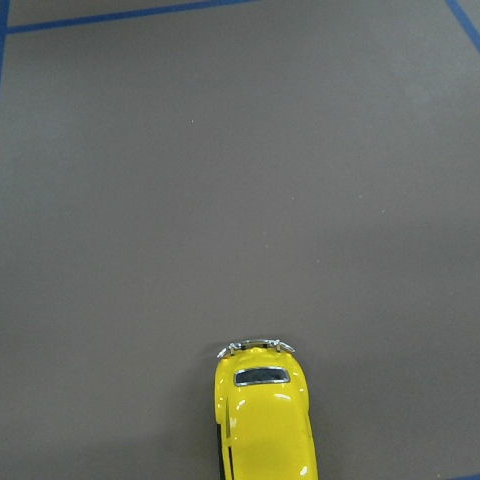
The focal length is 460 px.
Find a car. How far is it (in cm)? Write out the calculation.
Pixel: (264, 432)
Endpoints: (215, 416), (308, 407)
Size in pixels = √((308 - 215)² + (416 - 407)²) = 93 px
Real size ≈ 4.6 cm
Distance from the camera = focal length · real size / size in pixels = 460 · 4.6 / 93 = 22.8 cm
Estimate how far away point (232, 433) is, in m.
0.22
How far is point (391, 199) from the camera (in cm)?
30.2
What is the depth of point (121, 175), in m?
0.32
